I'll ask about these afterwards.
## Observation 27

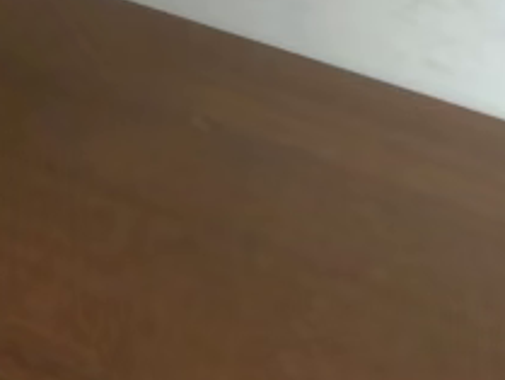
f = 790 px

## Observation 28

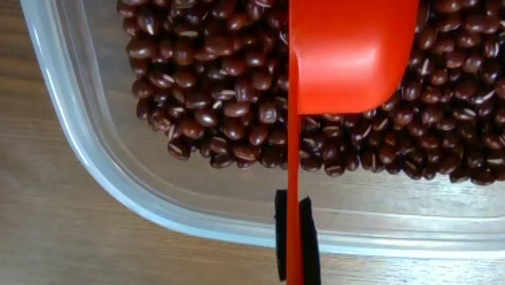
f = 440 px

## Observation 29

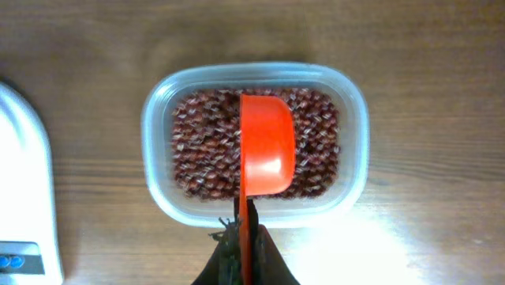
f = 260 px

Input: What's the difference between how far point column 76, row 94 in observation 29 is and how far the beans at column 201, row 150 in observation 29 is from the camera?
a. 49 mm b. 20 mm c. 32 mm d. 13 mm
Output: a
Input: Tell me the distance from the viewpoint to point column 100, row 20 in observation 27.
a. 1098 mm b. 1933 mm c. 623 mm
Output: c
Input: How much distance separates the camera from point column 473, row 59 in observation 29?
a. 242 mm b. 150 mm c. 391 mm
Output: a
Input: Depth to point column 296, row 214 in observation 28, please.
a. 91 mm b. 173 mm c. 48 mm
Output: a
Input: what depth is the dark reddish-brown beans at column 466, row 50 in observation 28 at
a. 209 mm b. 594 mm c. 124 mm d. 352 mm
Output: c
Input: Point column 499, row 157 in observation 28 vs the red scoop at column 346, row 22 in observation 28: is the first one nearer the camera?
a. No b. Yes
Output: a
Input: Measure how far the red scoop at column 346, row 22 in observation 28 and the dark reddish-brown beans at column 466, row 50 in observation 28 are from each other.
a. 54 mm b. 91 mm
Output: a
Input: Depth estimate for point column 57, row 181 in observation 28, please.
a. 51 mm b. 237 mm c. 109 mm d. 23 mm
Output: b
